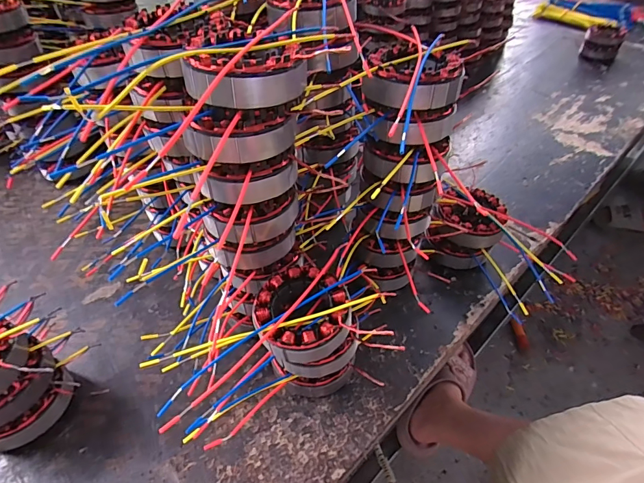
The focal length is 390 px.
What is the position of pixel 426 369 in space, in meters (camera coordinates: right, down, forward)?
(0.113, 0.138, 0.419)

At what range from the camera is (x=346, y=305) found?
346 mm

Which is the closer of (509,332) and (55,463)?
(55,463)

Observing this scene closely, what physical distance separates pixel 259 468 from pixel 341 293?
0.18 metres

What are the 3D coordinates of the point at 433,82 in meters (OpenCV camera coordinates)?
(0.092, -0.130, 0.317)

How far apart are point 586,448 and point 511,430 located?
4.42 inches

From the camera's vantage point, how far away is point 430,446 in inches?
27.60

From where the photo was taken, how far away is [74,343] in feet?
1.43

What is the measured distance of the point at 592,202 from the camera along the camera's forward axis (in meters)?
1.18

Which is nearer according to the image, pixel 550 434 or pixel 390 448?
pixel 550 434

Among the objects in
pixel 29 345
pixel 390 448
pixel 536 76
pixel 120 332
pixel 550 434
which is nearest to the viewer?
pixel 29 345

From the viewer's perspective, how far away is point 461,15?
86.4 centimetres

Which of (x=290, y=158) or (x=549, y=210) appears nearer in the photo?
(x=290, y=158)

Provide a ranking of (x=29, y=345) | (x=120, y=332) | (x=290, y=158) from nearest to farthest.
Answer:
1. (x=290, y=158)
2. (x=29, y=345)
3. (x=120, y=332)

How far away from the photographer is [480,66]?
101.8 cm

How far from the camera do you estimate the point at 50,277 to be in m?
0.52

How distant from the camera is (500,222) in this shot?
18.67 inches

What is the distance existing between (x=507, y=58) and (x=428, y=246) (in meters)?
0.82

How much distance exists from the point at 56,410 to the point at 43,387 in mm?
33

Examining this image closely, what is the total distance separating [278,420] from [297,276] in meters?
0.14

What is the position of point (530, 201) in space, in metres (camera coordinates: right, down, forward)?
(0.327, -0.063, 0.608)

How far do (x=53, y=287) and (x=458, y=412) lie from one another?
64.0 cm

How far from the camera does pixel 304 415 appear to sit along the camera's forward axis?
38.5cm
